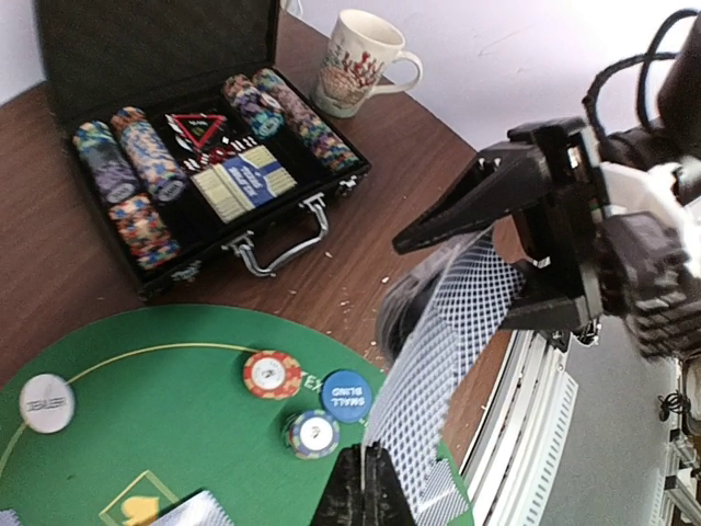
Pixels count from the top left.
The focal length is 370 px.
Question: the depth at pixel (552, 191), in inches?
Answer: 5.6 inches.

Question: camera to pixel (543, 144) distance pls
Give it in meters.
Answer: 0.147 meters.

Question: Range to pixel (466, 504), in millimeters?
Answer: 312 millimeters.

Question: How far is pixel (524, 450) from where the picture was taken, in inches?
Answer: 14.9 inches.

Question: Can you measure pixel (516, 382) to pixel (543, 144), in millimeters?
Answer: 354 millimeters.

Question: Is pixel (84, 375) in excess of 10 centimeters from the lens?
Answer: Yes.

